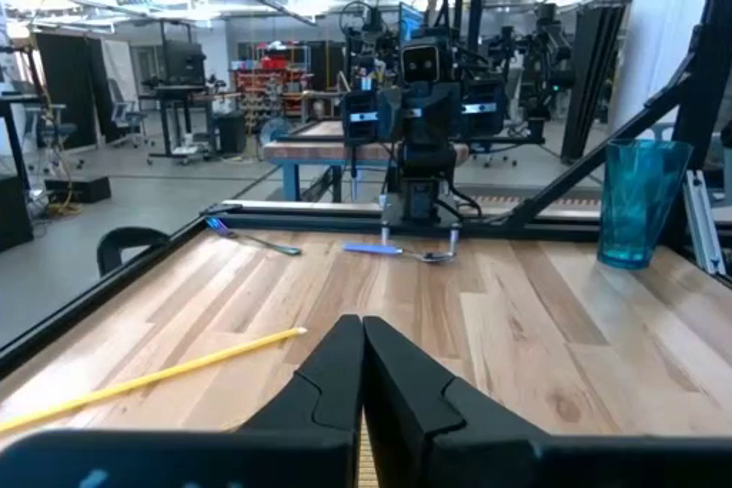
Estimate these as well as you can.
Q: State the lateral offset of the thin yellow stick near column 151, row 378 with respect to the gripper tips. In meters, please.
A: 0.18 m left
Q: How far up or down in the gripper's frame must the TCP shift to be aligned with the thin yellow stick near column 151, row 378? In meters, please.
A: 0.21 m down
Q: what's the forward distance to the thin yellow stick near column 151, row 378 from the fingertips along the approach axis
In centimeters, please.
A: 29 cm
